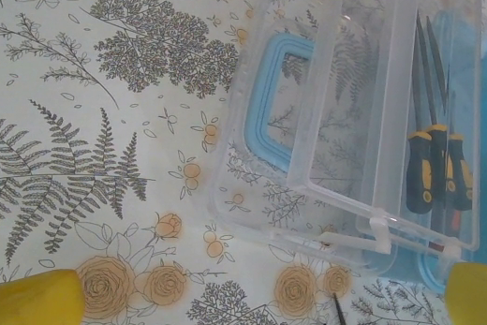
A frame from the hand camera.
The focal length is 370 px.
Please say if the screwdriver at pixel x=419, y=197 is on the left or right of the tool.

Pretty sure it's right.

I need the approach-axis distance from the fingertips to the screwdriver at pixel x=419, y=197. Use inches.

About 6.2 inches along the axis.

